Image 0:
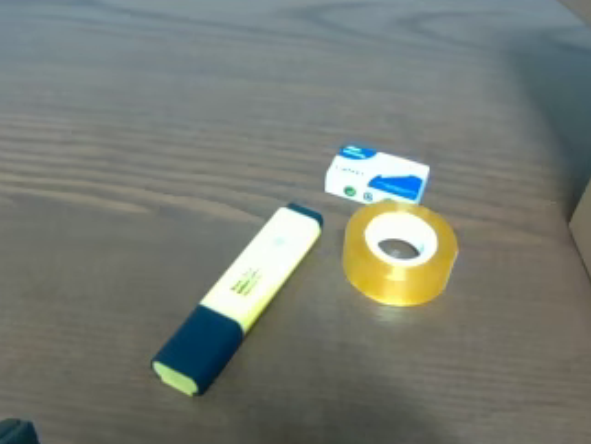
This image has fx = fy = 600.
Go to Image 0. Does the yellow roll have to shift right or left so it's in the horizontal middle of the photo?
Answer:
left
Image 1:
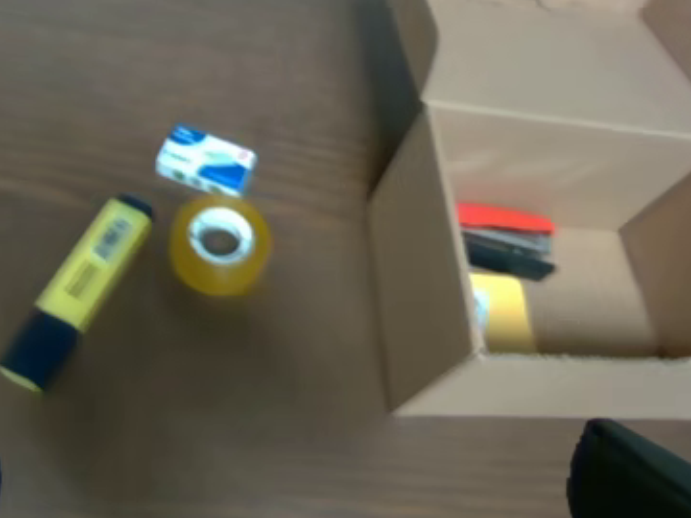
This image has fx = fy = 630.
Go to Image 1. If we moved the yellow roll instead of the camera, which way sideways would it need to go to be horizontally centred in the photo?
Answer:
right
